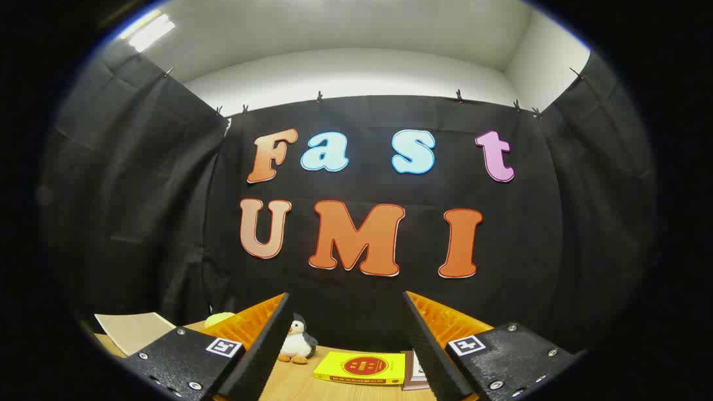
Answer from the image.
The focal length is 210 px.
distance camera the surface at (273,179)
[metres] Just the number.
1.093
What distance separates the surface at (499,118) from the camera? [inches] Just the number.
36.5
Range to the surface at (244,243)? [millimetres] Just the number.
1030
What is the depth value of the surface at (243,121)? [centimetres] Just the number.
131.3
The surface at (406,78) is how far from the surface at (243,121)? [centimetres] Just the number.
127.4
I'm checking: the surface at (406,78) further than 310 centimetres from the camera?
No
